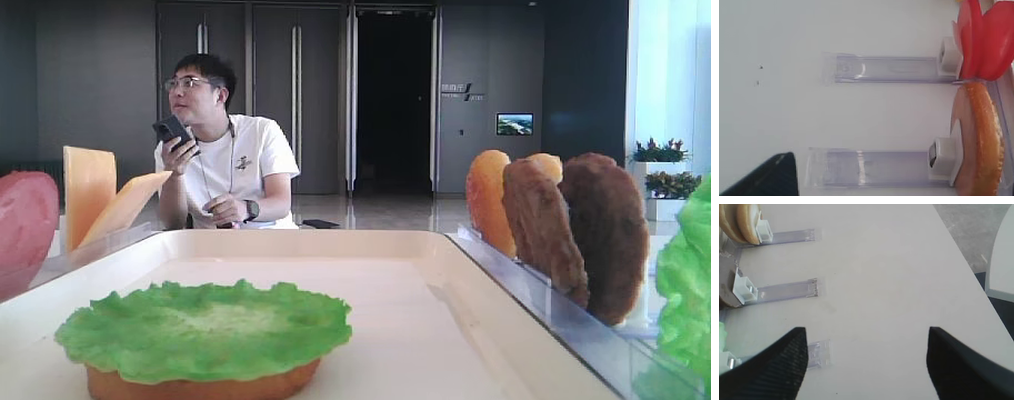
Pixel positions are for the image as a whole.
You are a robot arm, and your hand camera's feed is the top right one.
From the viewpoint of this photo, the standing bun at (978, 144) is 25 centimetres away.
To be in line with the standing bun at (978, 144), the fingertips should slide 5 centimetres right.
